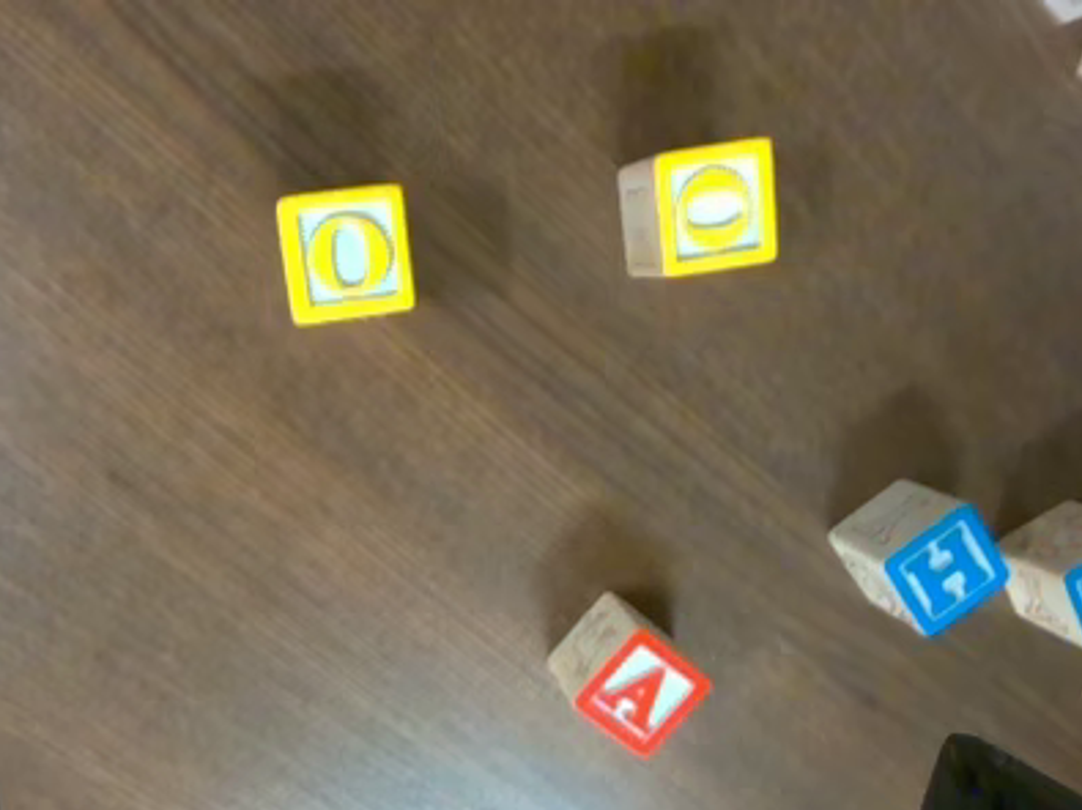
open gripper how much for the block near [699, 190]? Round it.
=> 0.04 m
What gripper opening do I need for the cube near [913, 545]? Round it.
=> 0.04 m
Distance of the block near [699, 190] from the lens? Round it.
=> 0.22 m
